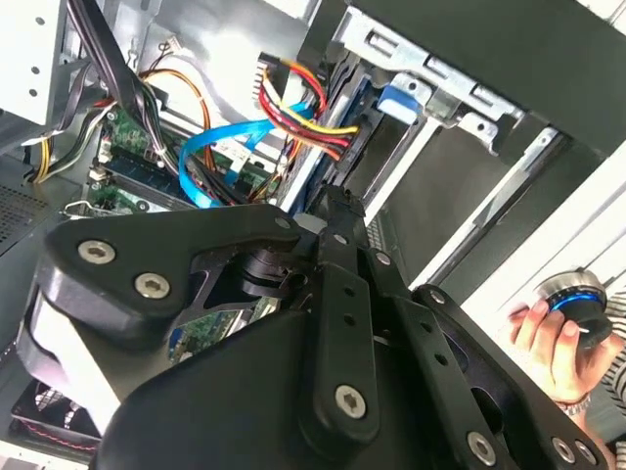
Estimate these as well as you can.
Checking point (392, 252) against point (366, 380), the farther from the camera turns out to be point (392, 252).
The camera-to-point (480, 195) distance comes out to 213 mm.
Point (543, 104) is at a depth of 147 mm.
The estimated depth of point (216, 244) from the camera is 91 mm.
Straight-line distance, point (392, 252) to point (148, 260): 237 mm.
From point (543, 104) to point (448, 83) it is 37 mm.
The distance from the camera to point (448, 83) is 148 mm.
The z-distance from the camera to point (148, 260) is 75 mm.
